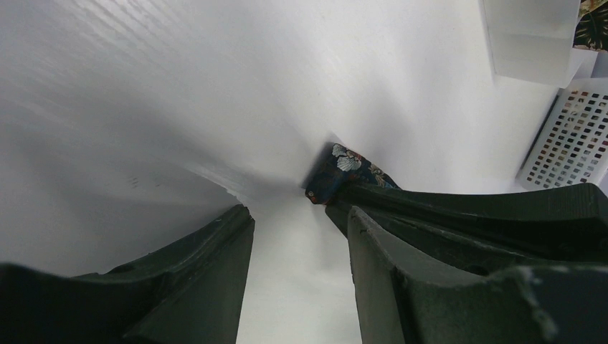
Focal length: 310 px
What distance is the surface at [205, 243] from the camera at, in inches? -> 3.7 inches.
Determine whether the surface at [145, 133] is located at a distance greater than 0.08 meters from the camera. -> Yep.
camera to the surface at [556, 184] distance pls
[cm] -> 51.1 centimeters.
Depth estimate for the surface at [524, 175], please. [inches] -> 22.0 inches.
